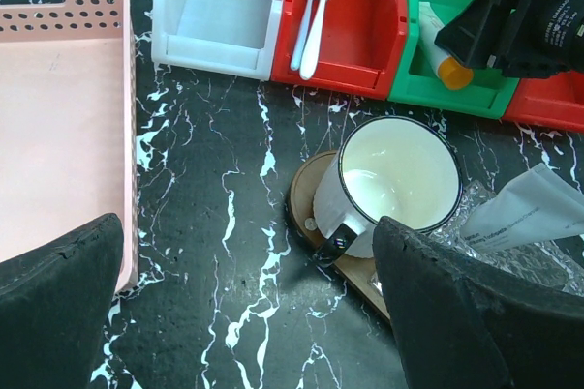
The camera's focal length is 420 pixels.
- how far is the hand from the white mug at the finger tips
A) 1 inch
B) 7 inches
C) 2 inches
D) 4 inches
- B)
